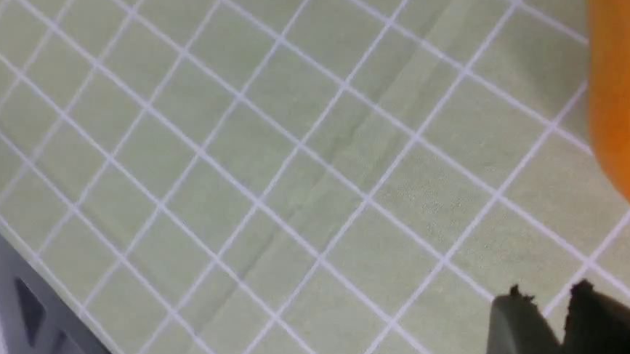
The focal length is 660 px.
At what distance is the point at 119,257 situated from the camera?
0.39m

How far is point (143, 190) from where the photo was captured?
38.7cm

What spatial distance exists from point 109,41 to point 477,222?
0.819ft

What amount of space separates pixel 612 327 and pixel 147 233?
31.9cm

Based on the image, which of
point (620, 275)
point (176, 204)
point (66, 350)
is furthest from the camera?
point (66, 350)

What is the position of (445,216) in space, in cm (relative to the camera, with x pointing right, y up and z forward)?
(6.3, -1.9, 32.2)

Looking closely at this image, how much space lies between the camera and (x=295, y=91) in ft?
1.18

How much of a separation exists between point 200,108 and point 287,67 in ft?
0.19

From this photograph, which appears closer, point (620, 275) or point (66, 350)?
point (620, 275)

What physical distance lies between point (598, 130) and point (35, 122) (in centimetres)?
33.3

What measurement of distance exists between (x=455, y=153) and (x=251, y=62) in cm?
12.6

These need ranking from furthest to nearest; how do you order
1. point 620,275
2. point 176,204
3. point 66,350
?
point 66,350 → point 176,204 → point 620,275

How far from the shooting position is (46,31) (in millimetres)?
430

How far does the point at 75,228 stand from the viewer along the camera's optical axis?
1.317 feet

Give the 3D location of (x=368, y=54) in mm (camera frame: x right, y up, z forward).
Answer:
(28, 64, 347)

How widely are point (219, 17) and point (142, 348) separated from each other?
19.7 centimetres

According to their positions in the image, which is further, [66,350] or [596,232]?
[66,350]

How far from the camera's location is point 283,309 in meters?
0.35

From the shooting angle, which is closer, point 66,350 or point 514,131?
point 514,131

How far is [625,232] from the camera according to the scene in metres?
0.29

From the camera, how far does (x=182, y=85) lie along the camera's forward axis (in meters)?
0.39

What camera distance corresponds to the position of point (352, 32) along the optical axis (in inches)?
13.85

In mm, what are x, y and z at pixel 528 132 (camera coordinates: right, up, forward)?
(100, 21, 314)
